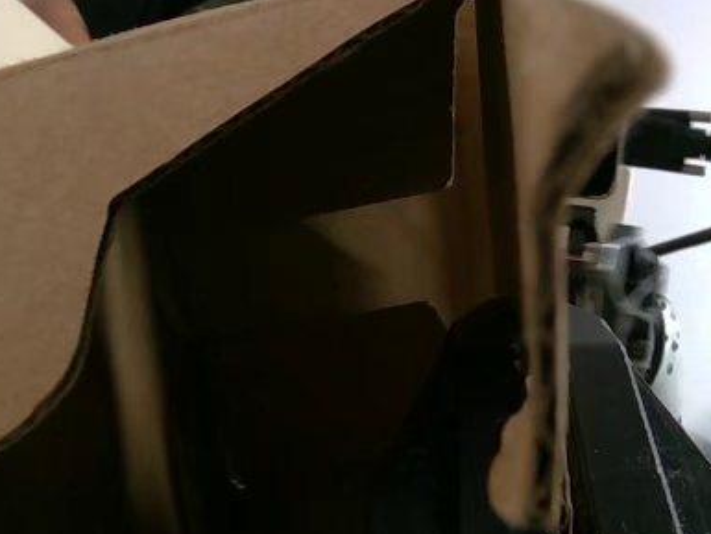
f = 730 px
> Give an estimate of the distance between the surface at [0, 361] and the surface at [303, 21].
0.037 metres
> How far away from the viewer does the surface at [643, 464] sit?
0.062 metres
> What distance separates the surface at [152, 67] from the camera?
0.065 metres
> distance camera the surface at [89, 122]
0.064 metres
> Who's closer to the camera, the surface at [303, 21] or the surface at [178, 516]?
The surface at [303, 21]
> How far away does the surface at [0, 361] sit from the point where this was shot?
0.061 metres
> In this picture, how far from the camera is the surface at [329, 41]?
0.061 metres
